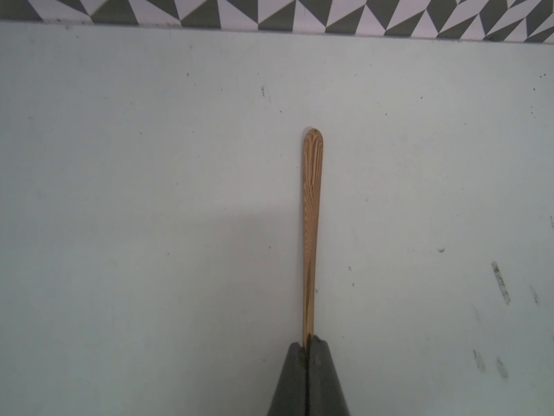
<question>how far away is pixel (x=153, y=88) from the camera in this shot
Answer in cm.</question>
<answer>Looks like 14.2 centimeters.</answer>
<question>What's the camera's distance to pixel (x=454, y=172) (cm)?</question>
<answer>That's 14.7 centimeters.</answer>
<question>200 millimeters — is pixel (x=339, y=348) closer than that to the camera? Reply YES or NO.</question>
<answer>YES</answer>
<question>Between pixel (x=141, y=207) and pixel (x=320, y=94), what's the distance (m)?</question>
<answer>Approximately 0.124 meters.</answer>
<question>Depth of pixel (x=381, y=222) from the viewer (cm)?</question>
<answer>Around 12.6 centimeters.</answer>
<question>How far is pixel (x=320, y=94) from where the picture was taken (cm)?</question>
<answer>Maybe 15.6 centimeters.</answer>
